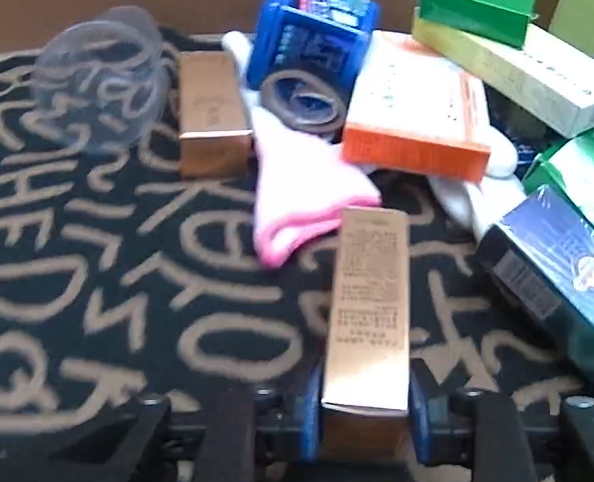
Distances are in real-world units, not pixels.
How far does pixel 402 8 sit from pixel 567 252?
0.864 ft

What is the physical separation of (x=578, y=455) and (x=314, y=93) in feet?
0.654

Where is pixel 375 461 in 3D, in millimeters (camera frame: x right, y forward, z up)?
(23, 148, -69)

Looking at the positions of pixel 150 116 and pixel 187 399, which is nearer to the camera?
pixel 187 399

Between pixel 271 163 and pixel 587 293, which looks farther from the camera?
pixel 271 163

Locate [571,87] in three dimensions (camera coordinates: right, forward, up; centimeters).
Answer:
(13.3, 21.6, 7.7)

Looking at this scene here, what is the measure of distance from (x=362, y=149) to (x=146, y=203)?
97 millimetres

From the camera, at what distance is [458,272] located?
0.678ft

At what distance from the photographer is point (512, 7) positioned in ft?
0.764

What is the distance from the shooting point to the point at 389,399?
0.123m

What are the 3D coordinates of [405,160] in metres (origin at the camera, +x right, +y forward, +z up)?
(0.047, 0.218, 0.035)

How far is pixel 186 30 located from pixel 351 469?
1.004 feet

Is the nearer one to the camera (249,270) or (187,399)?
(187,399)

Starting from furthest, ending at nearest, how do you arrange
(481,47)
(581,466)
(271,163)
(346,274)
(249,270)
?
(481,47) > (271,163) > (249,270) > (346,274) > (581,466)

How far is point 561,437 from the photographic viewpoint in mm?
86

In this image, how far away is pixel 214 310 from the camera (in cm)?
18.3

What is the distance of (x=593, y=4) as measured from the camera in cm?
28.0

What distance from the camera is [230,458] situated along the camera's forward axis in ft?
0.252

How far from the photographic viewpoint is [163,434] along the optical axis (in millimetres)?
91

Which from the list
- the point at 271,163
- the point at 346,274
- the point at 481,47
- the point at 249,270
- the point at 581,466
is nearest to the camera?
the point at 581,466

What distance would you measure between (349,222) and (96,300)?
98 mm

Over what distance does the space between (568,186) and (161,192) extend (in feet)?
0.610

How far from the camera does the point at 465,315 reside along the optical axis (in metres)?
0.192
